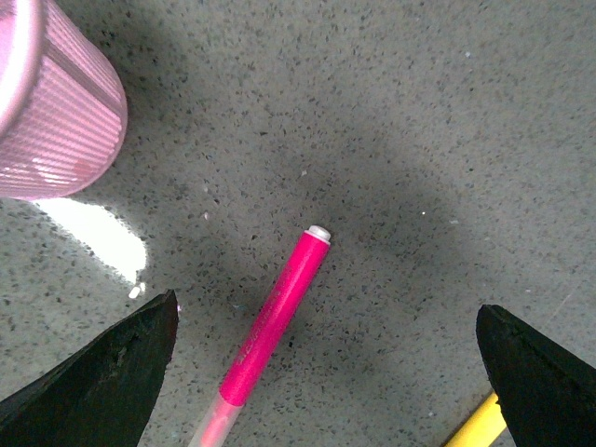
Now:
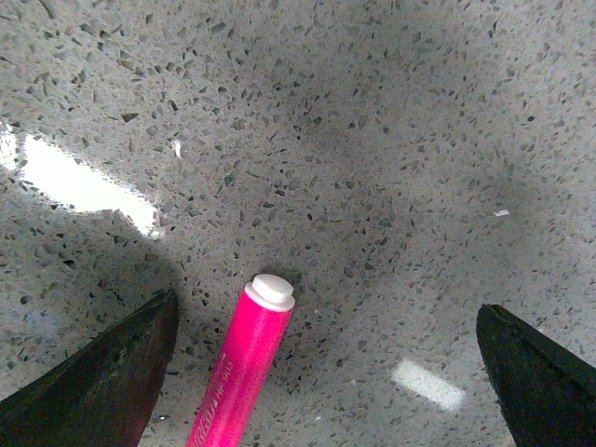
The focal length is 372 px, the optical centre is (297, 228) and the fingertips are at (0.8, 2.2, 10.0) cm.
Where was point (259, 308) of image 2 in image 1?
[313, 238]
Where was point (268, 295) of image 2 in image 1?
[318, 233]
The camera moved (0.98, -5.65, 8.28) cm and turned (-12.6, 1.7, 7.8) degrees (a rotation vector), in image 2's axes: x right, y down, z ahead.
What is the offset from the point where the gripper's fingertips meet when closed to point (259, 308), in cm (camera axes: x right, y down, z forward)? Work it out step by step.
Same point in image 1: (313, 238)
Lens distortion: small
Without the rotation = (313, 238) rotated by (12.6, -1.7, -7.8) degrees = (298, 154)
Shift in y = 154 - 308 = -154 px
Pixels from centre = 154 - 228 = -74 px
Depth = (focal length · move down - pixels from centre · move ahead) / shift = (372 · (-5.65) - (-74) · 8.28) / (-154) = (-2101.8 - (-612.72)) / (-154) = -1489.08 / (-154) = 9.7 cm
Right of the camera = (x - centre x) · depth / focal length = (259 - 297) · 9.7 / 372 = -1.0 cm
Down from the camera = (y - centre y) · depth / focal length = (308 - 228) · 9.7 / 372 = 2.1 cm
From the fingertips = (right, down, depth) - fingertips = (-1.0, 2.1, 9.7) - (0.8, 2.2, 10.0) = (-1.8, -0.1, -0.3) cm
Would closing now pinch that exact spot? yes
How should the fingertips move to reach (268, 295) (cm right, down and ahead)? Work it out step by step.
Same point in image 1: (318, 233)
Lens distortion: small
Without the rotation = (318, 233) rotated by (12.6, -1.7, -7.8) degrees = (302, 148)
Shift in y = 148 - 295 = -147 px
Pixels from centre = 148 - 228 = -80 px
Depth = (focal length · move down - pixels from centre · move ahead) / shift = (372 · (-5.65) - (-80) · 8.28) / (-147) = (-2101.8 - (-662.4)) / (-147) = -1439.4 / (-147) = 9.8 cm
Right of the camera = (x - centre x) · depth / focal length = (268 - 297) · 9.8 / 372 = -0.8 cm
Down from the camera = (y - centre y) · depth / focal length = (295 - 228) · 9.8 / 372 = 1.8 cm
From the fingertips = (right, down, depth) - fingertips = (-0.8, 1.8, 9.8) - (0.8, 2.2, 10.0) = (-1.6, -0.4, -0.2) cm
Would closing now pinch that exact spot? yes
